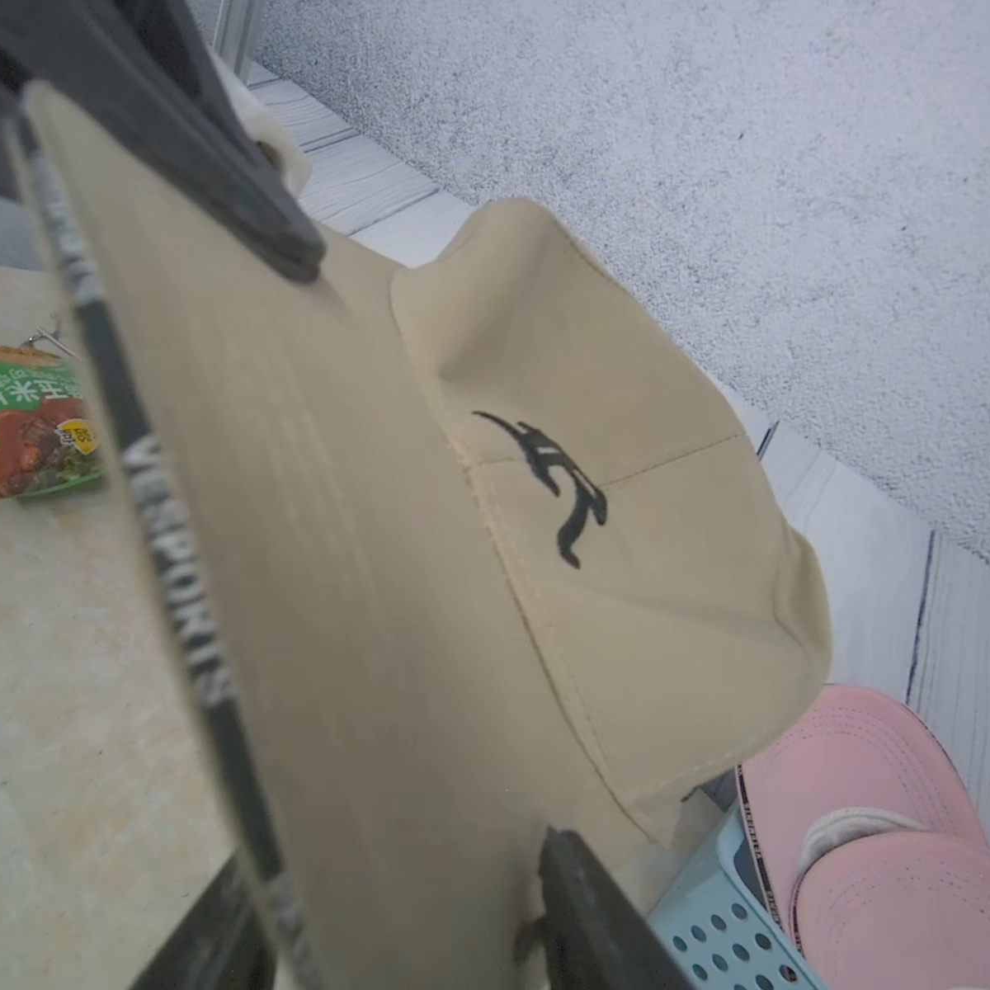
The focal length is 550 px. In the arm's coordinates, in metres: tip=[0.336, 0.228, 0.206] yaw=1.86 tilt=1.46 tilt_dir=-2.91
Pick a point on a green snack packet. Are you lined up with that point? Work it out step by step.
Green snack packet: pixel (11, 419)
Going straight down, the gripper lands: below the image
Gap right in the image ≈ -0.202 m
Gap up in the image ≈ 0.251 m
Image right, in the arm's axes = (cos(yaw), sin(yaw)) = (cos(1.86), sin(1.86)) = (-0.285, 0.958)
Image up, in the arm's axes = (-sin(yaw), cos(yaw)) = (-0.958, -0.285)
Move = gap right × image right + gap up × image up = -0.202 × (-0.285, 0.958) + 0.251 × (-0.958, -0.285) = (-0.183, -0.265) m
Target = tip + move = (0.336, 0.228) + (-0.183, -0.265) = (0.153, -0.037) m
Distance to move = √((-0.183)² + (-0.265)²) = 0.322 m
Lined up (within 0.02 m)? 0.322 ≥ 0.02, so no
